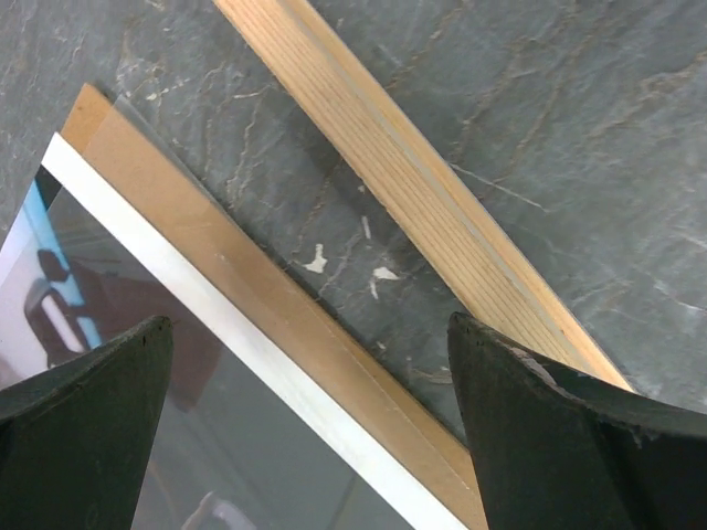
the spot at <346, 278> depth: 17cm
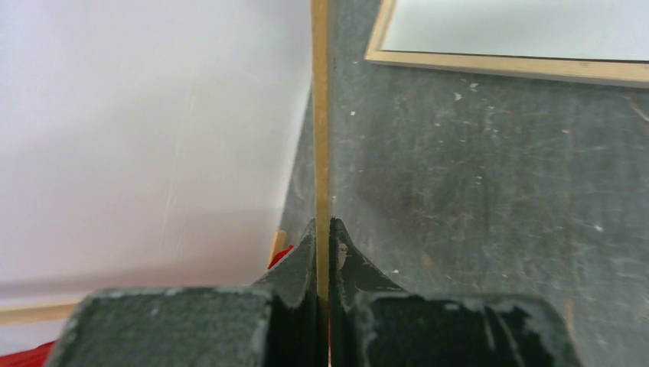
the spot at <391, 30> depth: 55cm
